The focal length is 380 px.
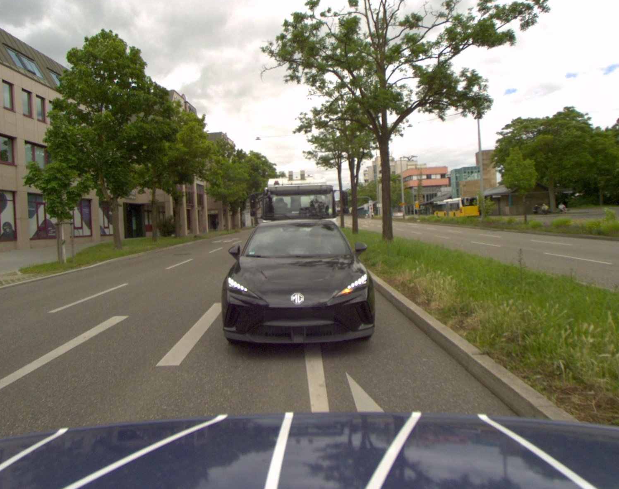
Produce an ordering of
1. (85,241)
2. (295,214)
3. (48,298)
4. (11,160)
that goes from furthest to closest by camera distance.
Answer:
1. (85,241)
2. (11,160)
3. (295,214)
4. (48,298)

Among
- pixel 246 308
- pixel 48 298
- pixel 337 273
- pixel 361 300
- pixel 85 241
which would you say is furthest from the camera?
pixel 85 241

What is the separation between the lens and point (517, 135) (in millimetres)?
47031

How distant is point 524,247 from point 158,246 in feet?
61.9

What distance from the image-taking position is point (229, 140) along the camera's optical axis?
200 feet

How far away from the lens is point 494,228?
30.5 metres

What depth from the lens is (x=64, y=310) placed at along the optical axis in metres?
7.30

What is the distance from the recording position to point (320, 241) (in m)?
6.55

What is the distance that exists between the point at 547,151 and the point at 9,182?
57.2 metres

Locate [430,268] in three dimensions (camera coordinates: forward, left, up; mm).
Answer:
(8455, -2610, -512)

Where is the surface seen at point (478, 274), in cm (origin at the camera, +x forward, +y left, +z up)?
(859, -368, -63)

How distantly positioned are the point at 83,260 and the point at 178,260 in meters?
3.88

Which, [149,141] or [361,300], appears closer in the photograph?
[361,300]

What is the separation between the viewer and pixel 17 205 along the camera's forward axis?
21.8 metres

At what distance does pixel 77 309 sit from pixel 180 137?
20.3 m

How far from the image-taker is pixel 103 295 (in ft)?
28.6

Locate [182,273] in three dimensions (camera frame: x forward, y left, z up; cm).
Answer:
(1206, 415, -92)

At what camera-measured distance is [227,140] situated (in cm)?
5284

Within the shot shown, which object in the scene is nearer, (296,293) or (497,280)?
(296,293)

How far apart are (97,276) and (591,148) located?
51.3 metres

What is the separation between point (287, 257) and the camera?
6532 mm

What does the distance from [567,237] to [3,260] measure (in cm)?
2947

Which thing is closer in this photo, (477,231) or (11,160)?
(11,160)
